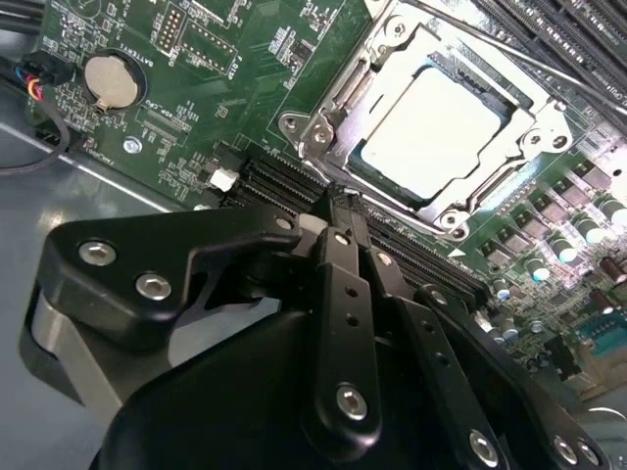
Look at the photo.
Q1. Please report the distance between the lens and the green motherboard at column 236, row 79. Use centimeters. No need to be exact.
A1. The green motherboard at column 236, row 79 lies at roughly 15 centimeters from the camera.

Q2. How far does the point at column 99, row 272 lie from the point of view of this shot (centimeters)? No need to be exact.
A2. Along the camera's viewing axis, the point at column 99, row 272 is 7 centimeters out.

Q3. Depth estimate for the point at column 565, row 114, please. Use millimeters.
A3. From where the picture was taken, the point at column 565, row 114 is about 148 millimeters away.

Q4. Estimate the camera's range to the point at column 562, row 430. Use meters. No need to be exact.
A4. Seen from the camera, the point at column 562, row 430 lies at a depth of 0.08 meters.

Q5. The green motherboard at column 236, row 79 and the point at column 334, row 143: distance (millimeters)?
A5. The real-world distance between the green motherboard at column 236, row 79 and the point at column 334, row 143 is approximately 45 millimeters.

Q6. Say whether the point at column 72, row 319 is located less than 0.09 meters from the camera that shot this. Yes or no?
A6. yes

